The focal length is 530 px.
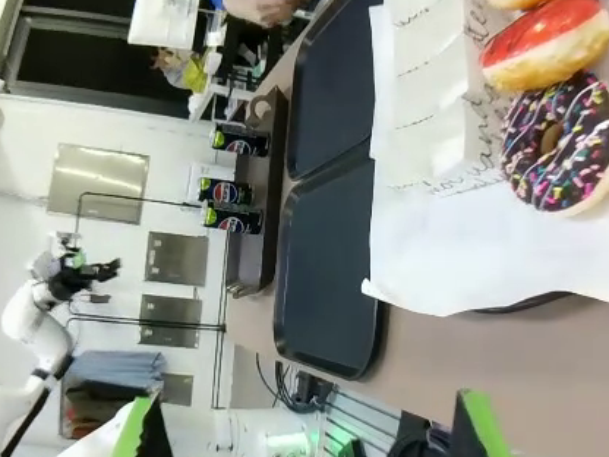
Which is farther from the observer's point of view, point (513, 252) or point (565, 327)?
point (513, 252)

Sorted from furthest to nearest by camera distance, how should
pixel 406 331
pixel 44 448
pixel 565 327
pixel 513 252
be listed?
pixel 44 448 > pixel 406 331 > pixel 513 252 > pixel 565 327

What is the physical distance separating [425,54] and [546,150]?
16.8cm

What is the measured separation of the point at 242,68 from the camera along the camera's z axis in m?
3.108

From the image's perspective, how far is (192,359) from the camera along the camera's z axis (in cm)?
406.9

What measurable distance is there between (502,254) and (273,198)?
607 millimetres

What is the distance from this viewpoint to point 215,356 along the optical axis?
413.6 cm

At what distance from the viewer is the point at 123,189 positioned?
403.4cm

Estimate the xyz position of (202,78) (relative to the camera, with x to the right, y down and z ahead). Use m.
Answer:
(-0.623, -0.931, 3.151)

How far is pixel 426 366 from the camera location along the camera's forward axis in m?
0.459

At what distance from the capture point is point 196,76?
10.559 feet

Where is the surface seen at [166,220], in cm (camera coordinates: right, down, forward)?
(-109.9, -6.9, 412.3)

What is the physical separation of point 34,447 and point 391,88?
4.070m

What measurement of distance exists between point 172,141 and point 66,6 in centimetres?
154.8

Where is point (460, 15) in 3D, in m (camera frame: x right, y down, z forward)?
(0.121, -0.165, 0.377)

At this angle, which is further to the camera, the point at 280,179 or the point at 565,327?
the point at 280,179

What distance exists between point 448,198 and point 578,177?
0.166 meters

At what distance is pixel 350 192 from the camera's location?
656 mm

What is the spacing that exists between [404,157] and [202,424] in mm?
789

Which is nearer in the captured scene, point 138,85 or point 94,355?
point 94,355

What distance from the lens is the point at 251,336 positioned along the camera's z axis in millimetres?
1007

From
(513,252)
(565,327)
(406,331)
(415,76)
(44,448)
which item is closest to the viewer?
(565,327)

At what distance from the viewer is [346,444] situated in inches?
34.75
